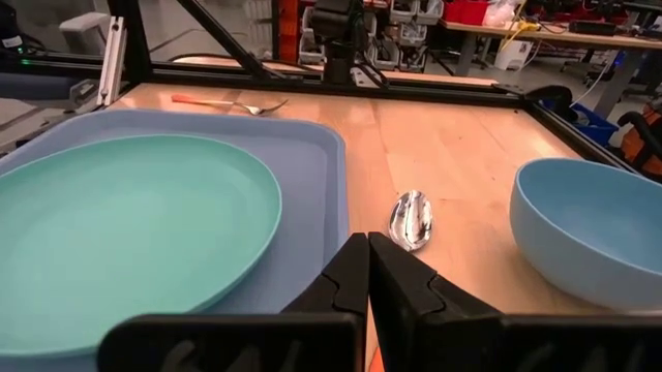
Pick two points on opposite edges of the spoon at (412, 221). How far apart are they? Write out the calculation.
Actual size ≈ 3.9 cm
Opposite edges: (390, 221), (431, 221)
Size in pixels = 431 − 390 = 41 px
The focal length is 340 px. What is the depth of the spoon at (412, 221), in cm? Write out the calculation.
Depth = focal length × actual size ÷ size in pixels = 340 × 3.9 ÷ 41 = 32.3 cm
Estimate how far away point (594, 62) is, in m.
3.599
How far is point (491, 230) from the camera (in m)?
0.340
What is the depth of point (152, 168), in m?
0.373
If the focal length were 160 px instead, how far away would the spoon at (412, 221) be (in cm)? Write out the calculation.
Depth = focal length × actual size ÷ size in pixels = 160 × 3.9 ÷ 41 = 15.2 cm
